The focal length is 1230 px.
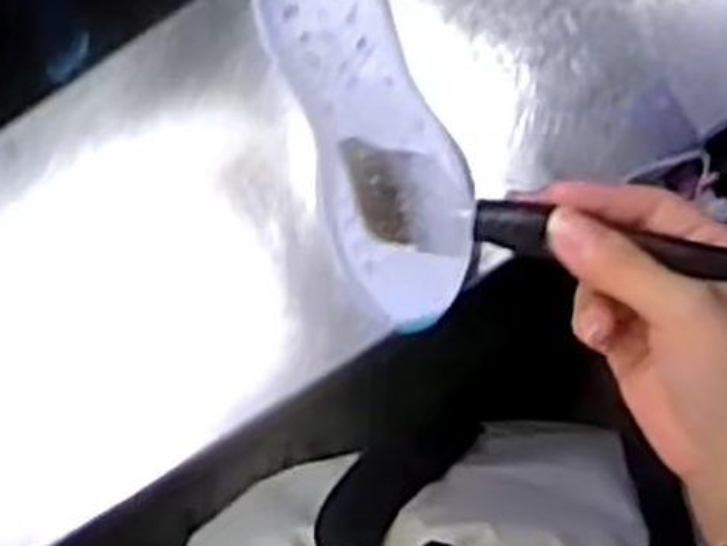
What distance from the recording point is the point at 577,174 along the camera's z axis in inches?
28.18

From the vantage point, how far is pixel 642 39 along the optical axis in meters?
0.72

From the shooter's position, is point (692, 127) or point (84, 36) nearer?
point (692, 127)

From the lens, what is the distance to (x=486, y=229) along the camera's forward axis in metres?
0.43

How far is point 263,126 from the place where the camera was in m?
0.74

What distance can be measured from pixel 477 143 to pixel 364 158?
0.64 meters

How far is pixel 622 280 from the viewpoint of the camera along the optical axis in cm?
41.6

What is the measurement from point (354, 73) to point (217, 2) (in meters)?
0.10

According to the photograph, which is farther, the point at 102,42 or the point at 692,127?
the point at 102,42

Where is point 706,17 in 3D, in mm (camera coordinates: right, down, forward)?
(200, -149, 722)

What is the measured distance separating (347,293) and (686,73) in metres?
0.23

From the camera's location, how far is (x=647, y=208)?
1.440 ft

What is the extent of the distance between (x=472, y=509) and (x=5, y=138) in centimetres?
40.1

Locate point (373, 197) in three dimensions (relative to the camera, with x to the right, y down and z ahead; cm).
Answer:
(0.4, -2.7, 44.5)

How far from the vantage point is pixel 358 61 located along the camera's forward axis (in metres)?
0.72

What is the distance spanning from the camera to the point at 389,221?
0.45m

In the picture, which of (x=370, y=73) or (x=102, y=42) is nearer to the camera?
(x=370, y=73)

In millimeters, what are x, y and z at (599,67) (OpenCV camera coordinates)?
(138, -120, 720)

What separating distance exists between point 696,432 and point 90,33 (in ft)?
1.71

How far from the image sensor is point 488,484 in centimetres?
57.9
